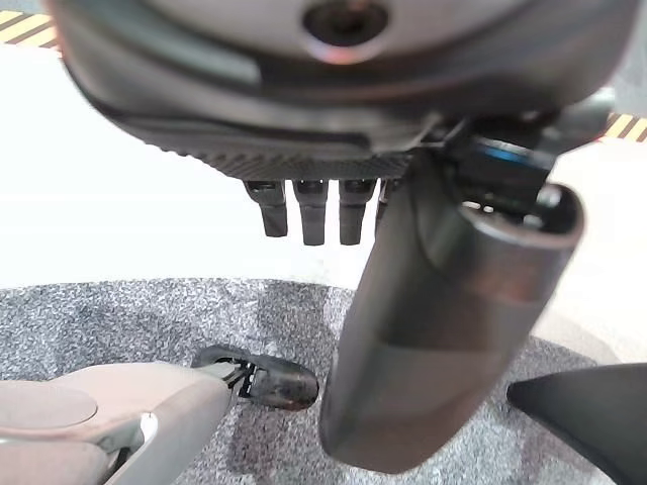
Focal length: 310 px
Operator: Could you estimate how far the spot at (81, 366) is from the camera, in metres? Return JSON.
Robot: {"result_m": 0.422}
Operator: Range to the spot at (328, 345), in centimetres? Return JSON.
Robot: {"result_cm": 49.0}
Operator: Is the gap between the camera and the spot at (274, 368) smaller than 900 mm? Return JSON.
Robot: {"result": true}
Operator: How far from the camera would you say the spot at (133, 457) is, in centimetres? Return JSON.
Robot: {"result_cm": 17.0}
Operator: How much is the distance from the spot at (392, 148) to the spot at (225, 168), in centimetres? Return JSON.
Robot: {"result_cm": 5.2}
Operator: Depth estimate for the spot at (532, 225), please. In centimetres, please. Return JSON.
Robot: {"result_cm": 5.4}
